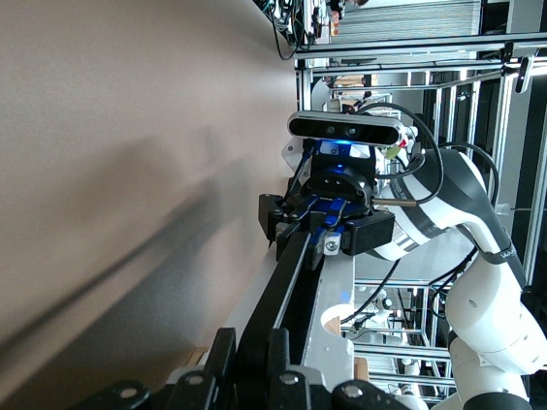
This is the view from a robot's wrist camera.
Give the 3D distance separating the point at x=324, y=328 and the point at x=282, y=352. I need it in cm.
8.4 centimeters or so.
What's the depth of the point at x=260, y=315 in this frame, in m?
It's 0.170 meters away.
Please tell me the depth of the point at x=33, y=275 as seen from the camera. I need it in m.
0.223 meters, roughly.
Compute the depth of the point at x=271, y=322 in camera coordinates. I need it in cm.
Looks like 16.7 centimeters.
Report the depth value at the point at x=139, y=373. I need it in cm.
It's roughly 34.0 centimeters from the lens.
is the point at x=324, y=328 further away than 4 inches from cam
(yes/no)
Yes
